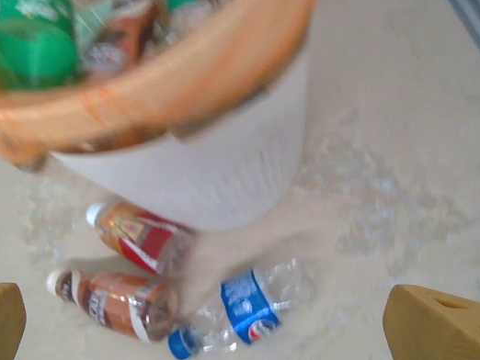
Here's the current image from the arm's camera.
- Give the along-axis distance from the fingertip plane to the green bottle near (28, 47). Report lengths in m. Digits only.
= 0.171
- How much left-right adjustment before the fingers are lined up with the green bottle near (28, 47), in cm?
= left 11.3
